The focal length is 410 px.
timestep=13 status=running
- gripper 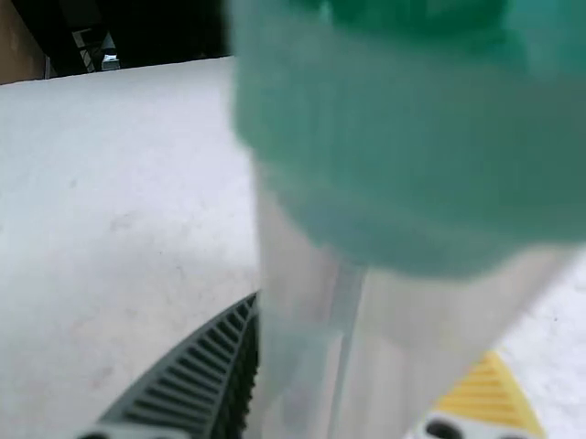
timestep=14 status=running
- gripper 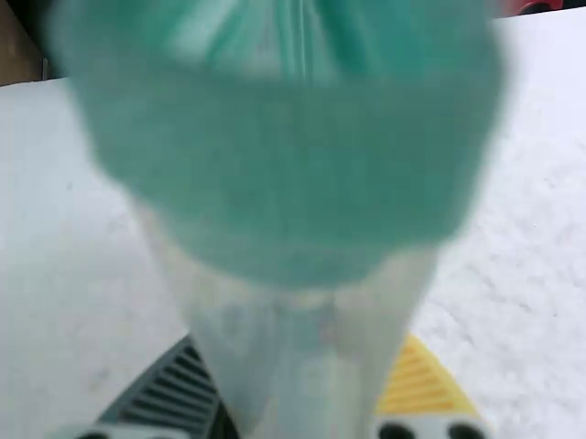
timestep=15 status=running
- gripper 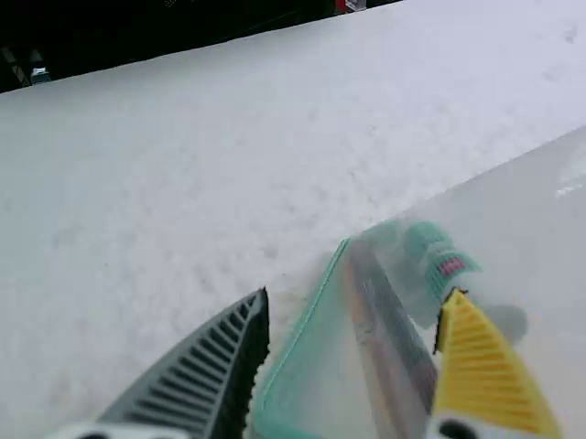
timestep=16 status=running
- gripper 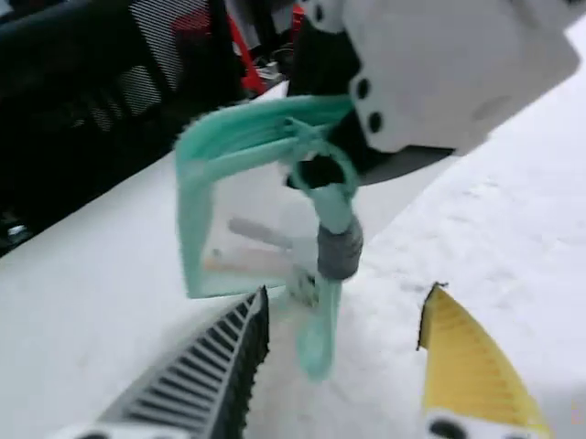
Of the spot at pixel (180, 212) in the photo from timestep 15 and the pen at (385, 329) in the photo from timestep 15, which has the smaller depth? the pen at (385, 329) in the photo from timestep 15
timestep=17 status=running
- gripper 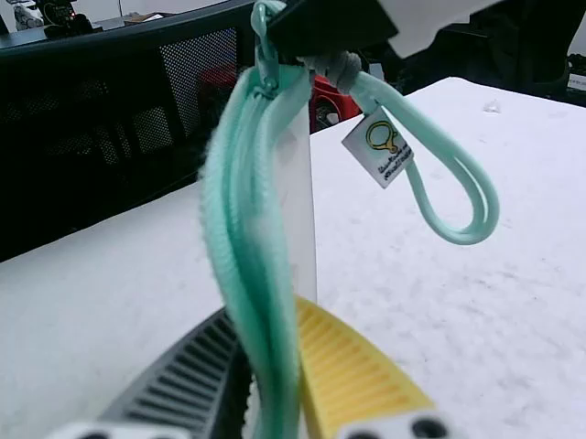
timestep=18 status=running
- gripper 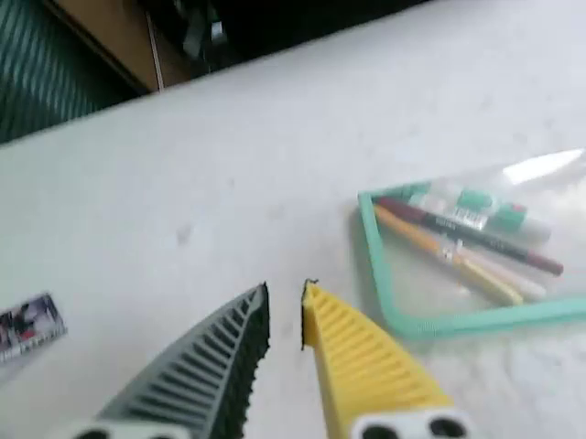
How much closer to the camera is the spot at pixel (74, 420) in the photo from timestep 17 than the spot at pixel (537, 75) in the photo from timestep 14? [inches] 5 in
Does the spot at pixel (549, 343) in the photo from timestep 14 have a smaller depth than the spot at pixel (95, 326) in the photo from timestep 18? yes
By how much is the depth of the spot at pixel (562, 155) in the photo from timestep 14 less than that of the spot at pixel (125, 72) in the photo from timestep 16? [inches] 9 in
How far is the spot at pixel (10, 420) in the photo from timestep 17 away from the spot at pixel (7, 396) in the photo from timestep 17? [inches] 1 in
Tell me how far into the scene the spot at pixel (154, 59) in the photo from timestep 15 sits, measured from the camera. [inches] 17 in
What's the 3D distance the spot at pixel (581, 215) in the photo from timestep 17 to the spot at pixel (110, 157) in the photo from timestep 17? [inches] 22 in
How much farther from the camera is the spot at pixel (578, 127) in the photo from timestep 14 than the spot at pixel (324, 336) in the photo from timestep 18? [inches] 10 in
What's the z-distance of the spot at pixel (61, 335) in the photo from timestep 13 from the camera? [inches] 10 in
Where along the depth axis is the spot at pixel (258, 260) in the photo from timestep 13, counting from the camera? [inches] 11 in
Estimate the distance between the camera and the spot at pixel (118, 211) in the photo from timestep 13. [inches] 12 in
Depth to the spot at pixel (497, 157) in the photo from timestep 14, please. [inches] 12 in
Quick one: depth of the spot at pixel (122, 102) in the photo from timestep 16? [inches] 23 in
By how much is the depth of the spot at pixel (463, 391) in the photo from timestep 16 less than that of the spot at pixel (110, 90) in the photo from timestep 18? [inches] 41 in
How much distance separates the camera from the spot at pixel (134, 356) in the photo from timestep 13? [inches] 9 in
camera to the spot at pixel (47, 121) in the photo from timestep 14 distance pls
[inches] 15 in
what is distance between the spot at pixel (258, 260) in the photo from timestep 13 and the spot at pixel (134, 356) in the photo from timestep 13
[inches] 4 in
